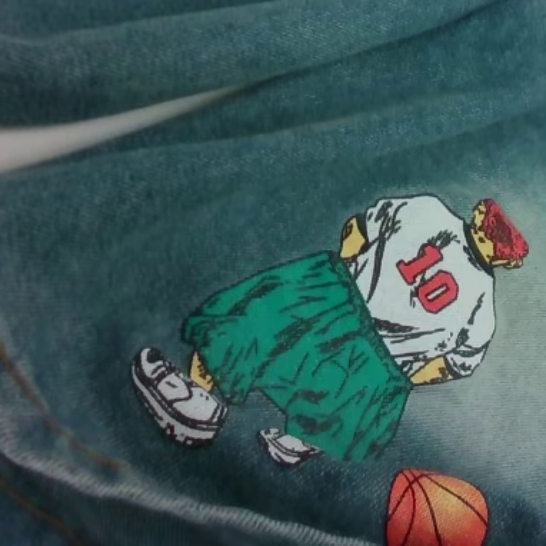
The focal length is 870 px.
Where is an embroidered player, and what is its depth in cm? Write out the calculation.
Location: (335, 335)
Opposite edges: (299, 260), (395, 429)
Apparent size = √((395 - 299)² + (429 - 260)²) = 194 px
Real size ≈ 5.3 cm
Distance = focal length × real size / apparent size = 870 × 5.3 / 194 = 23.8 cm
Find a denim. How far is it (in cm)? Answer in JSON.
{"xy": [535, 37], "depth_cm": 30.4}
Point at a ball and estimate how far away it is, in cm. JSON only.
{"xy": [433, 509], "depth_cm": 23.2}
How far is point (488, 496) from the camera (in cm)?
24.7
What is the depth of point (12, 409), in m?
0.173
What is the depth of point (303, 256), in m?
0.240
